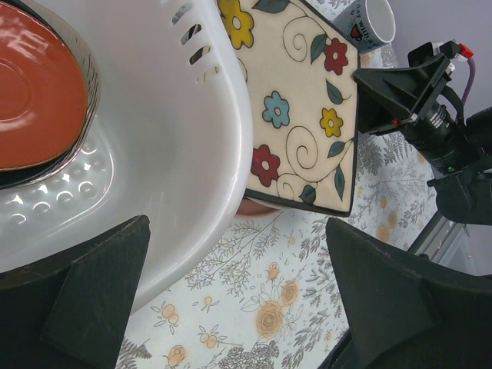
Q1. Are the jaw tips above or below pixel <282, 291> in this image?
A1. above

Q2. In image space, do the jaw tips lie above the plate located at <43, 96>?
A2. no

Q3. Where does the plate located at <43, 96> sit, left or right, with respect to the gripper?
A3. left

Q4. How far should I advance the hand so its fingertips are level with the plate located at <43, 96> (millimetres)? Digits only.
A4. 110

